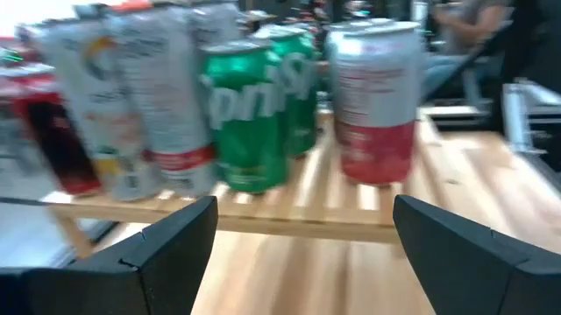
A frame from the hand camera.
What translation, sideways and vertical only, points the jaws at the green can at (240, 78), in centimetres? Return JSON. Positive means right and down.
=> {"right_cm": -4.0, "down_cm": -4.1}
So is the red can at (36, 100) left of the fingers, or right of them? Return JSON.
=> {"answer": "left"}
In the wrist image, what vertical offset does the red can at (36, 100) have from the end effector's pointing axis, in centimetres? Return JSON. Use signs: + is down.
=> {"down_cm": -2.2}
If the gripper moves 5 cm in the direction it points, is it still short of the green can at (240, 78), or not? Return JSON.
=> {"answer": true}
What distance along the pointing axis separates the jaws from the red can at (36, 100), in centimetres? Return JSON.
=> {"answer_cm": 13.9}
